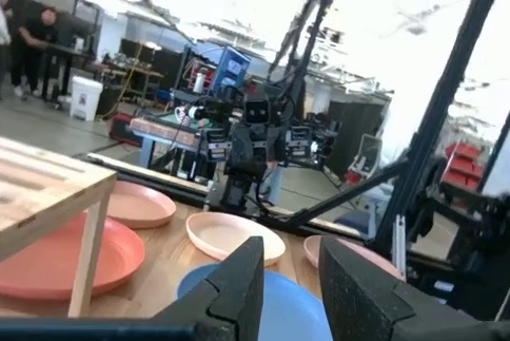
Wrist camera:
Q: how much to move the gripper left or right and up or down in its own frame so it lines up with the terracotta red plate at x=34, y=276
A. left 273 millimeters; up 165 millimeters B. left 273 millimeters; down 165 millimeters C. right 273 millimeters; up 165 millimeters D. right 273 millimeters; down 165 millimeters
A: B
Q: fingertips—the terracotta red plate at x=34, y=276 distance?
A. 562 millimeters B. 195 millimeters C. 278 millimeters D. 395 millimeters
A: D
